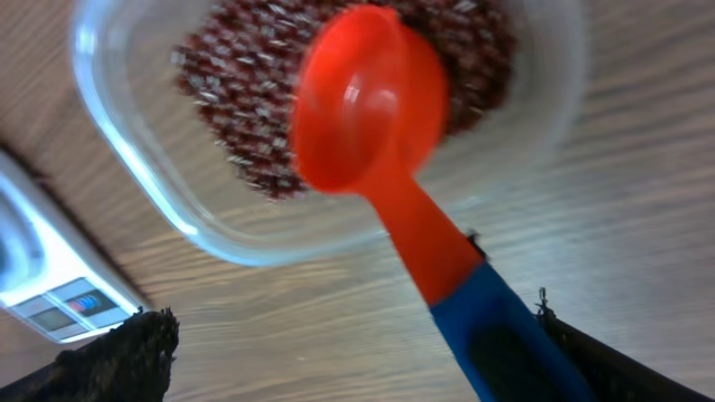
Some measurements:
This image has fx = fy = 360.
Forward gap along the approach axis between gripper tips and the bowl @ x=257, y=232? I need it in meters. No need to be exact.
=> Something like 0.14 meters.
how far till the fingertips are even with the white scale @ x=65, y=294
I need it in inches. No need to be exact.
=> Around 7 inches forward.
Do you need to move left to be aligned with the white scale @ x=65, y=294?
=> Yep
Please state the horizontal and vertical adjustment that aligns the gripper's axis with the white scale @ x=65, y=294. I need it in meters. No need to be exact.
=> Go 0.25 meters left and 0.13 meters down.
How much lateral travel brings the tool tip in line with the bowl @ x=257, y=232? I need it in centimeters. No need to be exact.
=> About 7 centimeters left.
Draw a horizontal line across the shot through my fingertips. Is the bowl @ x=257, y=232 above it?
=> Yep.
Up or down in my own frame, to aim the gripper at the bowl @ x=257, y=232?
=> Shift down.
